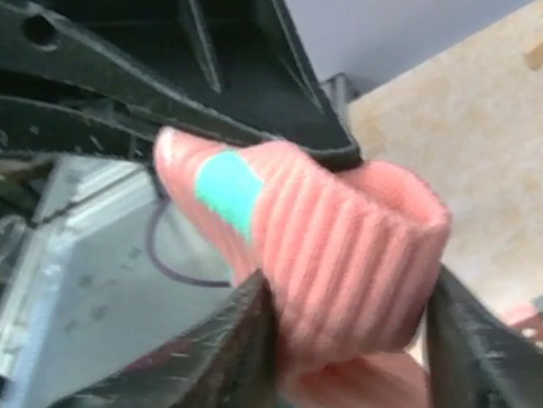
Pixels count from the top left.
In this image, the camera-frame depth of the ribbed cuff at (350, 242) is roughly 124 mm.
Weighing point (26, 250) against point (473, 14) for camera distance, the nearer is point (473, 14).
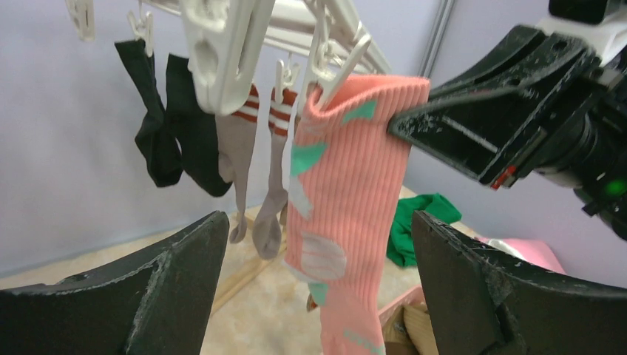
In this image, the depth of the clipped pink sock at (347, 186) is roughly 217 mm.
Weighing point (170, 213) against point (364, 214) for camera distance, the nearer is point (364, 214).
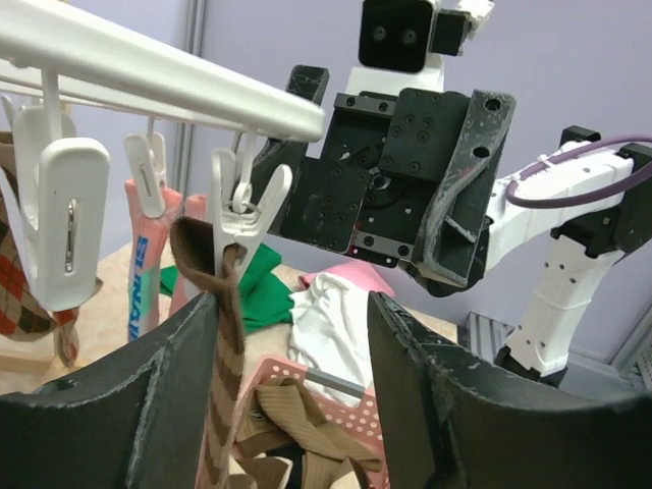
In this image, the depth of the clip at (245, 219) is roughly 172 mm.
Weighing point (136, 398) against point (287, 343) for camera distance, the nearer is point (136, 398).
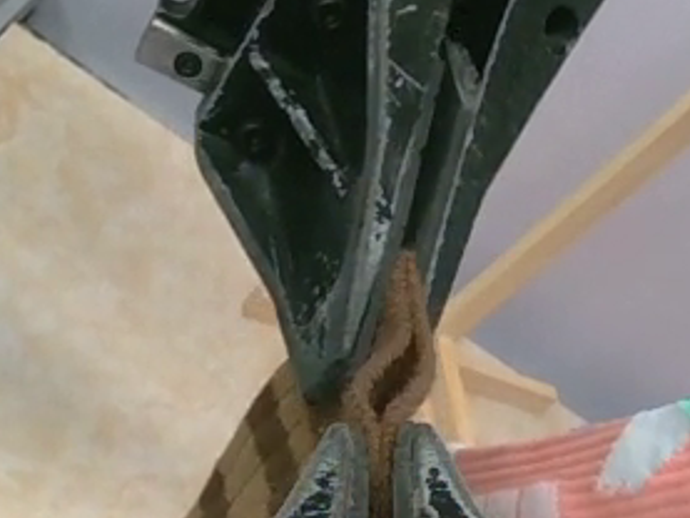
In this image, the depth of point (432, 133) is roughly 187 mm.
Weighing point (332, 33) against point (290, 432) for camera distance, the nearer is point (290, 432).
